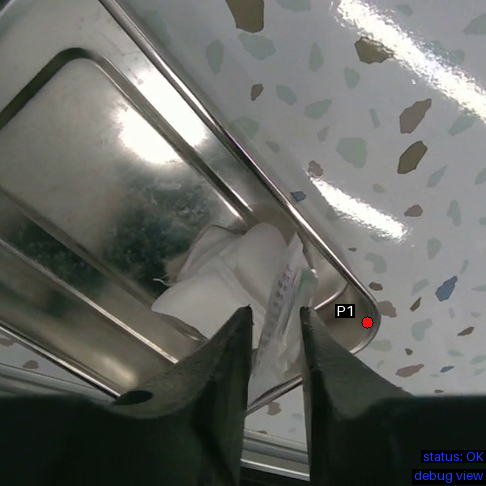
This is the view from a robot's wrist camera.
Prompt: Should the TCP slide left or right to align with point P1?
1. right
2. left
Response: 1.

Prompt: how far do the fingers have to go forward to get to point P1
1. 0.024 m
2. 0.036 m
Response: 2.

